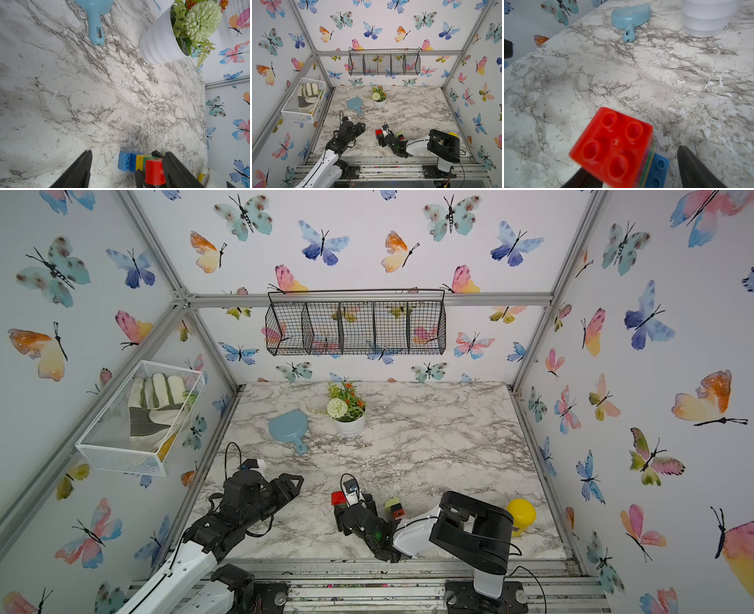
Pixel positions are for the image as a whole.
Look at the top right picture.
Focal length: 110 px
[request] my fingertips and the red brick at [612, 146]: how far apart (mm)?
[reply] 41 millimetres
